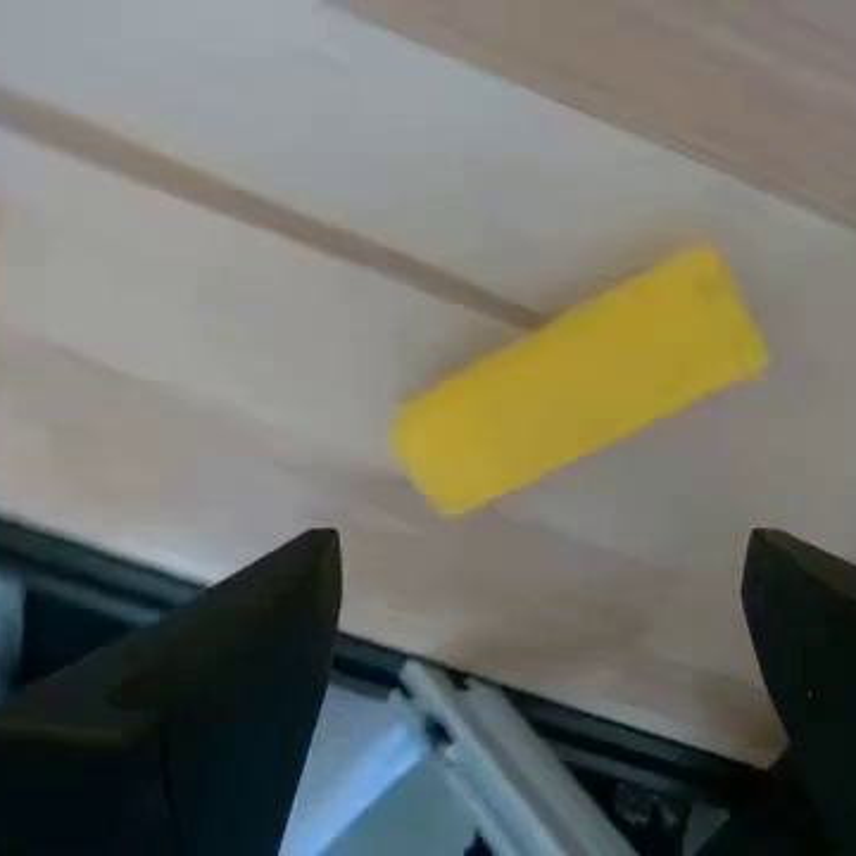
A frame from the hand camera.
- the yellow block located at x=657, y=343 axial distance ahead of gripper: 0.06 m
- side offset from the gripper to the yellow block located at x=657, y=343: Right by 0.03 m
